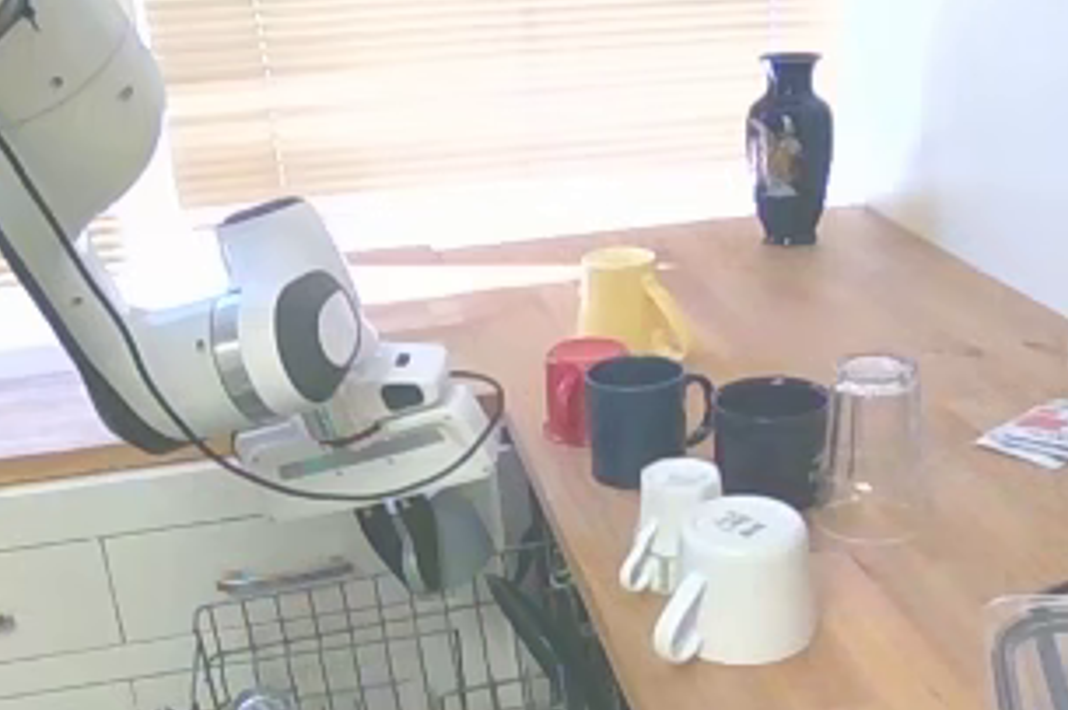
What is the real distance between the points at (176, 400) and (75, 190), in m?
0.193
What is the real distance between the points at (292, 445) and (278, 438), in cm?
1.2
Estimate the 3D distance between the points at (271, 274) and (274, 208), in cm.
6.7
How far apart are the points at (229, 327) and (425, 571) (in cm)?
30.9
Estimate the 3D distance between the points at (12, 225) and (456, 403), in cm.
35.8
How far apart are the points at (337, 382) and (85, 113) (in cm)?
27.0
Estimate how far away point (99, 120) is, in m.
0.734
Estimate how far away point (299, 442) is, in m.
1.084
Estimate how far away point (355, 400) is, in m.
1.035
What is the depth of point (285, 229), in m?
0.976
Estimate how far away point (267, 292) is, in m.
0.928
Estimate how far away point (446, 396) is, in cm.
105.8
